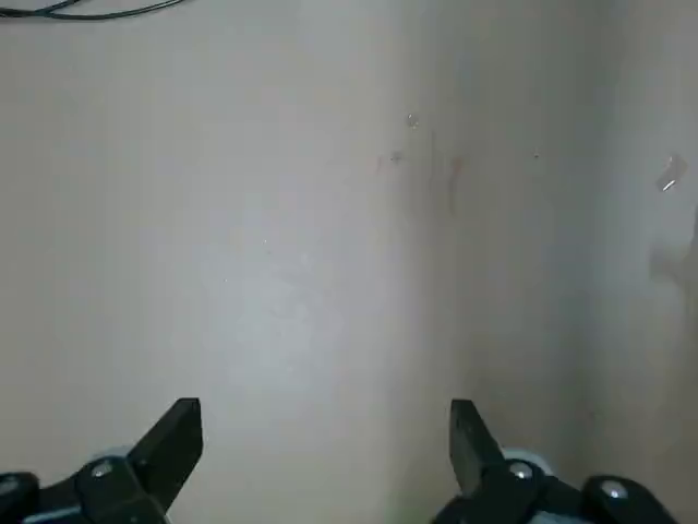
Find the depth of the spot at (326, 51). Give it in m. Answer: The depth is 0.557 m.
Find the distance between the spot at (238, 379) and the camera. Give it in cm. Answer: The camera is 63.5 cm from the spot at (238, 379).
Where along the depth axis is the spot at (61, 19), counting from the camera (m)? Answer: Estimated at 0.552 m.
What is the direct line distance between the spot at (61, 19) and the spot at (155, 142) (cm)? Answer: Just about 19.2 cm.
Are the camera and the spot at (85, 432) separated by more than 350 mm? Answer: yep
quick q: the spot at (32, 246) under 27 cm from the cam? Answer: nope
